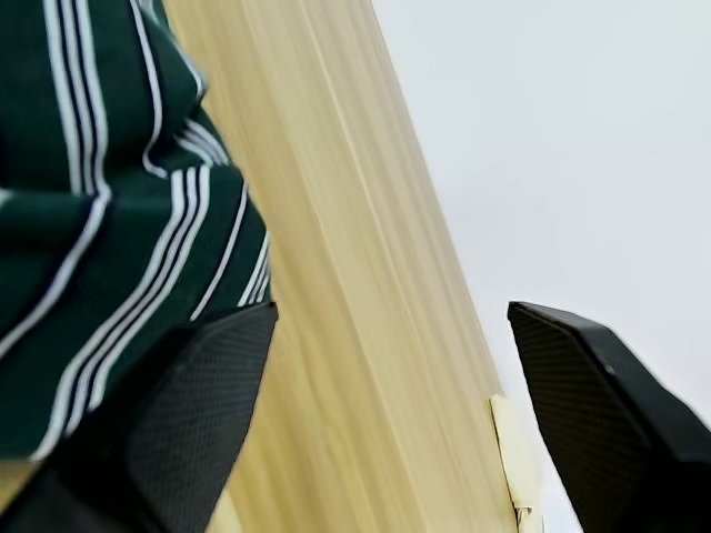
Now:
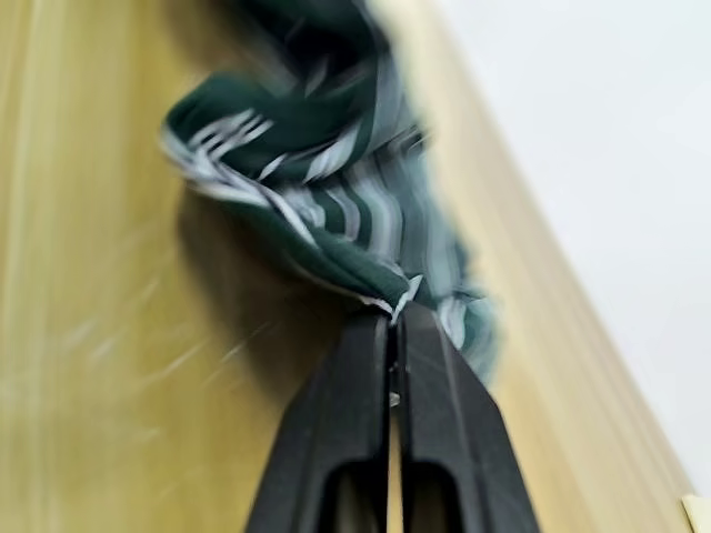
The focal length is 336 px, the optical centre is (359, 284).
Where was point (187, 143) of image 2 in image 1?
out of view
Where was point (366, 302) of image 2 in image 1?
on the gripper
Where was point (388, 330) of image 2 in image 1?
on the gripper
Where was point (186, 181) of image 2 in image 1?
out of view
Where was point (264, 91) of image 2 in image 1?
out of view
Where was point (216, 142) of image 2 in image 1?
out of view
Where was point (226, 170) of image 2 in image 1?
out of view
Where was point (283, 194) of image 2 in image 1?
out of view
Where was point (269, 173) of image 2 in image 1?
out of view
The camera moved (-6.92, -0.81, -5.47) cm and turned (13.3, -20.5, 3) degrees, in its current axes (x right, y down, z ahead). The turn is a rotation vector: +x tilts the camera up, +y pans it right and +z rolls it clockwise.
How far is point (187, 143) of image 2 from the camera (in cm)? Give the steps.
Same point in image 1: out of view, so can't triangulate
Estimated depth ≈ 12.8 cm
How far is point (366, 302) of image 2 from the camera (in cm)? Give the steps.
Same point in image 1: it moves with the camera, so can't triangulate
Estimated depth ≈ 9.3 cm
